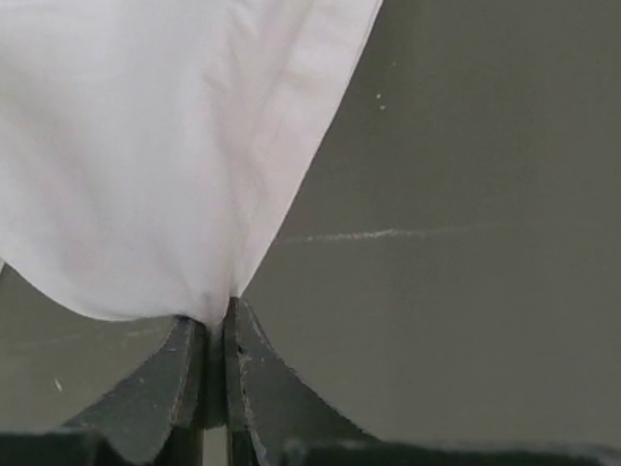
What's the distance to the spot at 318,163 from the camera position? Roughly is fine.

Depth: 27 cm.

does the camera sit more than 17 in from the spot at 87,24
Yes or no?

no

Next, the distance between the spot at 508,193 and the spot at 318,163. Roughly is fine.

roughly 9 cm

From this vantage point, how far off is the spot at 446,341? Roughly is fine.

30 cm.

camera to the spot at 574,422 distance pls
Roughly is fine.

Roughly 32 cm from the viewpoint.

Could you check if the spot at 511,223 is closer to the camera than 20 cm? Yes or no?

no

